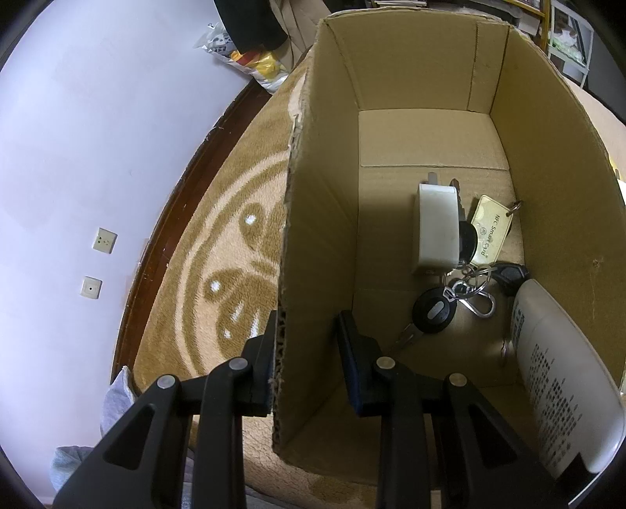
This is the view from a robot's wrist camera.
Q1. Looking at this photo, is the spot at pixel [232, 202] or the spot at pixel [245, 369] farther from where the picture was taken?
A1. spot at pixel [232, 202]

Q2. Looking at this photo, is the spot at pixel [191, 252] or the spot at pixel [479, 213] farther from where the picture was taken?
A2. spot at pixel [191, 252]

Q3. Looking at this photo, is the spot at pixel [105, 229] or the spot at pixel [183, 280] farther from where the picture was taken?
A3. spot at pixel [105, 229]

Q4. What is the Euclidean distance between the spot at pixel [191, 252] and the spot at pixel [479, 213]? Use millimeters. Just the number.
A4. 283

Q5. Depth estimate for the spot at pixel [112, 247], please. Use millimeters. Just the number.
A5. 714

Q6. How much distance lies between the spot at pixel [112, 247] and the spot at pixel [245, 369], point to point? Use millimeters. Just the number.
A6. 991

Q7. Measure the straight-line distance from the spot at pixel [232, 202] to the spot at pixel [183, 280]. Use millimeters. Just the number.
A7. 107

